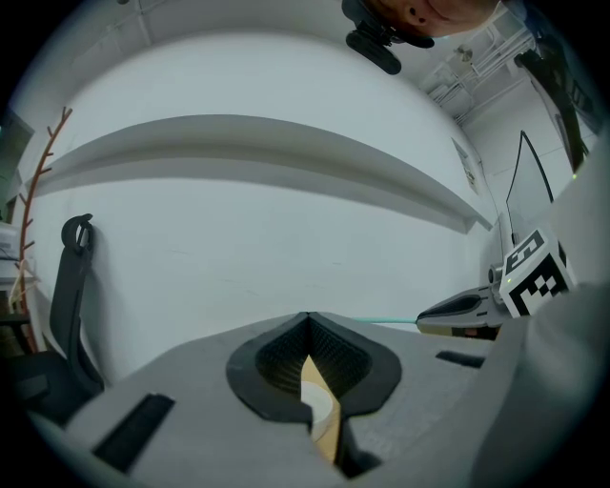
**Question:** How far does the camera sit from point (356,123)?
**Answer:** Around 44.6cm.

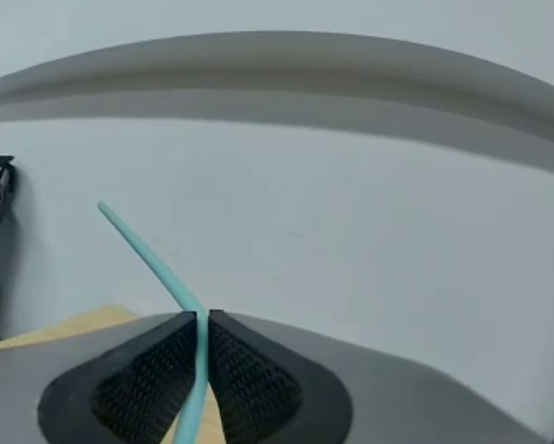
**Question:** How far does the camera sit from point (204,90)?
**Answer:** Around 62.4cm.

